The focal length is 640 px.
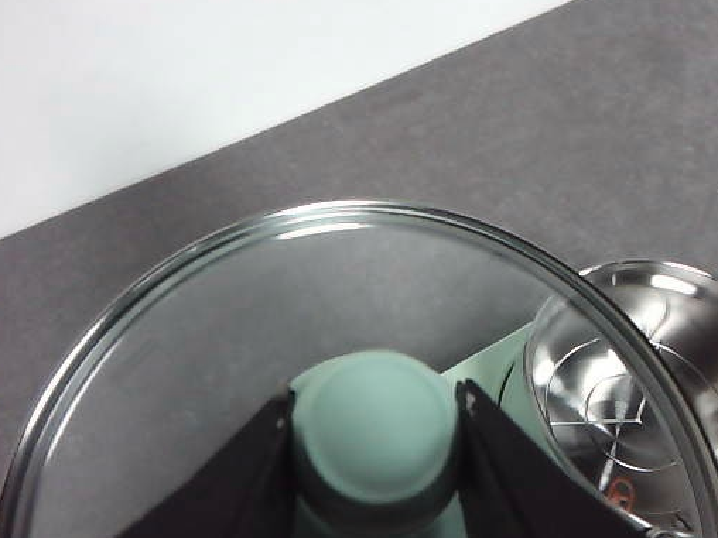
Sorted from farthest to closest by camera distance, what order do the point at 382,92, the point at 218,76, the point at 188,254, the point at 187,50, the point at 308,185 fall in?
the point at 382,92 → the point at 308,185 → the point at 218,76 → the point at 187,50 → the point at 188,254

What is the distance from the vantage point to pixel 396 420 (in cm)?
10.3

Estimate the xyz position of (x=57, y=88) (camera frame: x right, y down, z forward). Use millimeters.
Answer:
(-221, -133, 477)

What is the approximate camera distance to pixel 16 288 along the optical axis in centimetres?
52.4

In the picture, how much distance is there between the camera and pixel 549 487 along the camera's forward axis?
83mm

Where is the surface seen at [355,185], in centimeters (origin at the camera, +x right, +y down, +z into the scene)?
(-0.3, -7.7, 58.7)

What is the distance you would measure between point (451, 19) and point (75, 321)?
0.461 meters

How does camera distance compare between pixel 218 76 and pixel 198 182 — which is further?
pixel 198 182

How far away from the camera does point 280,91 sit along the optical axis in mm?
602

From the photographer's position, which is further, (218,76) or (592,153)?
(592,153)

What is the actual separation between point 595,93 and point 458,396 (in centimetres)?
62.4

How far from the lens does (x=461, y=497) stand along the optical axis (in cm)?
11.2

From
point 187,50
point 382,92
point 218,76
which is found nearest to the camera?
point 187,50

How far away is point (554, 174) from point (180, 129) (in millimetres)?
345

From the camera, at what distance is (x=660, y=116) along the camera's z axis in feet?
2.104

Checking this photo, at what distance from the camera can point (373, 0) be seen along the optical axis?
582mm

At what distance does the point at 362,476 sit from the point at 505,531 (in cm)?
2.3

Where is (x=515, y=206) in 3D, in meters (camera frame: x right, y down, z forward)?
(0.142, -0.057, 0.577)

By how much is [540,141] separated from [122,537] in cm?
60.1

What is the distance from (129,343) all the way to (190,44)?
408 millimetres

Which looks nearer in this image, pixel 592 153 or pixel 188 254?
pixel 188 254

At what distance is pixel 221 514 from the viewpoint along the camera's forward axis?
81 millimetres

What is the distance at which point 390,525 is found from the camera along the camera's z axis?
0.326 feet
